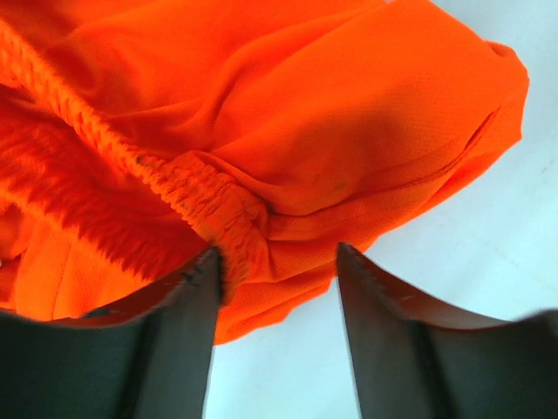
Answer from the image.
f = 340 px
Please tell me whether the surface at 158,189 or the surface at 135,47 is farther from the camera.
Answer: the surface at 135,47
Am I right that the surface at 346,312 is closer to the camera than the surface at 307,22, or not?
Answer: yes
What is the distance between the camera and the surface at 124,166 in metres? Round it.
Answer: about 0.17m
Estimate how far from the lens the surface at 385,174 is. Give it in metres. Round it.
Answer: about 0.17m
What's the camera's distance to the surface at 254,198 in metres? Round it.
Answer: about 0.17m
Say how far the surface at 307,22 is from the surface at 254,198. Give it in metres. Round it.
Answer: about 0.10m
